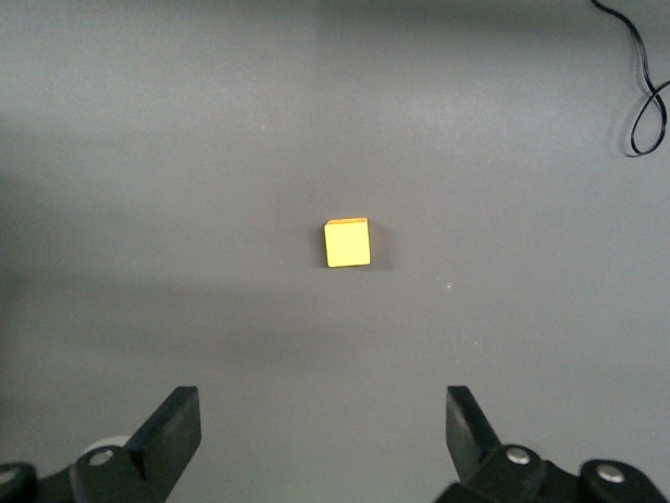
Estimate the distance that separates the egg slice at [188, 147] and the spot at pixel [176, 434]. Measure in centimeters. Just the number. no egg slice visible
What's the range from the camera to the spot at pixel [595, 102] (centimeters)? Just the number. 49.7
Find the block and give the pixel. [348, 242]
